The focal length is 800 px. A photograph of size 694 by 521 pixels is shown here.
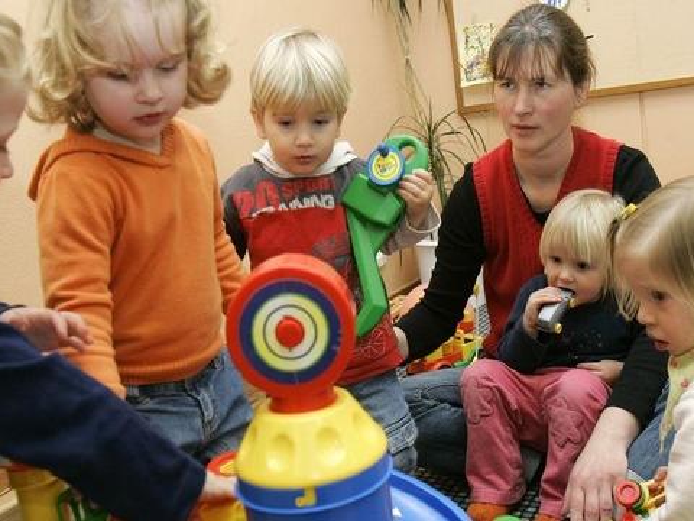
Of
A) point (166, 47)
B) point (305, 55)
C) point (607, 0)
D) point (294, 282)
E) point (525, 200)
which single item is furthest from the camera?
point (607, 0)

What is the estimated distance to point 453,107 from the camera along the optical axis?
8.71 feet

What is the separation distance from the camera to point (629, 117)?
93.0 inches

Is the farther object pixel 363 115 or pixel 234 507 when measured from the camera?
pixel 363 115

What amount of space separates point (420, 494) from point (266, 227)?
0.51 metres

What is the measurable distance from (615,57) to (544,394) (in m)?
1.37

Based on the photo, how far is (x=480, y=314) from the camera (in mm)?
2158

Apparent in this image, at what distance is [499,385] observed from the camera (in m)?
1.33

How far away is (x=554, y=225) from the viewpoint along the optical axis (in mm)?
1287

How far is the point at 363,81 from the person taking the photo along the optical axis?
249 centimetres

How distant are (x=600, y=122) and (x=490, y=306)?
1132 millimetres

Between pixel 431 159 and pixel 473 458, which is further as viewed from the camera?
pixel 431 159

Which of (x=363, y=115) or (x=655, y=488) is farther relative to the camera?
(x=363, y=115)

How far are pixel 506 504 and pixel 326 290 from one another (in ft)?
2.71

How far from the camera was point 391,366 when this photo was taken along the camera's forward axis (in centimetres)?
130

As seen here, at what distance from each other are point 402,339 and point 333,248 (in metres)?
0.28

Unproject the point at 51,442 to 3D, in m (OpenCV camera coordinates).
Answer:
(-0.22, 0.14, 0.60)

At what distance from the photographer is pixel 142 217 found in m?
0.89

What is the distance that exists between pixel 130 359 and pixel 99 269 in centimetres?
13

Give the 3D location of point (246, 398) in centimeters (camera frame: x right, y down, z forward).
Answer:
(-13, 18, 105)

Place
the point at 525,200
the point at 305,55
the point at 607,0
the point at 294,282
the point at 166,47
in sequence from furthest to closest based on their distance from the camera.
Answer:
the point at 607,0 → the point at 525,200 → the point at 305,55 → the point at 166,47 → the point at 294,282

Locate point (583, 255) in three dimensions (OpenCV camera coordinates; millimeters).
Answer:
(375, -8, 1282)

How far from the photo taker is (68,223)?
0.83 meters
